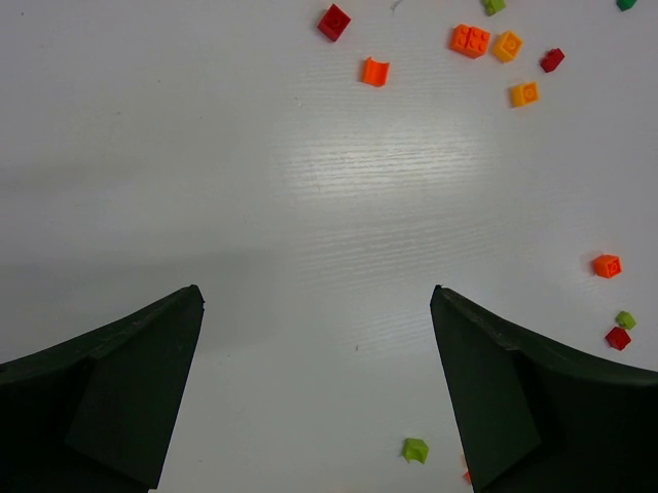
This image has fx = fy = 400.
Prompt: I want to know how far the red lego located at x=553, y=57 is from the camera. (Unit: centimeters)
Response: 32.2 centimeters.

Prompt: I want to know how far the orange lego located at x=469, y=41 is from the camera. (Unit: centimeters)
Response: 29.6 centimeters.

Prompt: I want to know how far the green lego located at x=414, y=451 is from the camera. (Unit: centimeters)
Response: 34.5 centimeters.

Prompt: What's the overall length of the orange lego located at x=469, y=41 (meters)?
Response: 0.027 meters.

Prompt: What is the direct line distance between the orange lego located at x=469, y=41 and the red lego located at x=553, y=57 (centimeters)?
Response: 8.1 centimeters.

